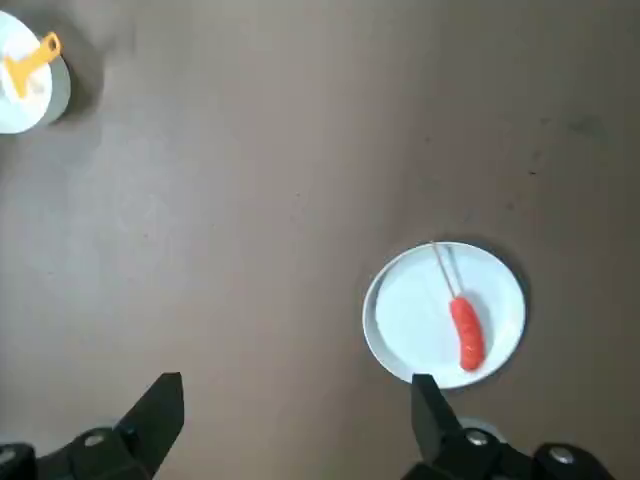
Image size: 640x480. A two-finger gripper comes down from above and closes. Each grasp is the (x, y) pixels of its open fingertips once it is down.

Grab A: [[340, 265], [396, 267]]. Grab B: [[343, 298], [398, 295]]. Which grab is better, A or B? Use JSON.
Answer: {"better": "B", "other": "off_balance"}

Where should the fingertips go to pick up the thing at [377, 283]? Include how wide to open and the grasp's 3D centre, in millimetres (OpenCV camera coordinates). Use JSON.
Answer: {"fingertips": [[355, 312], [380, 312]], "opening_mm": 30, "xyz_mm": [56, 85, 467]}

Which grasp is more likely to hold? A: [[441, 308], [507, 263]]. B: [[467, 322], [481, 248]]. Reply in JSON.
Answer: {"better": "A", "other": "too_narrow"}

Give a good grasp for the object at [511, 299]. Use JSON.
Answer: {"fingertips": [[448, 323], [526, 306]]}

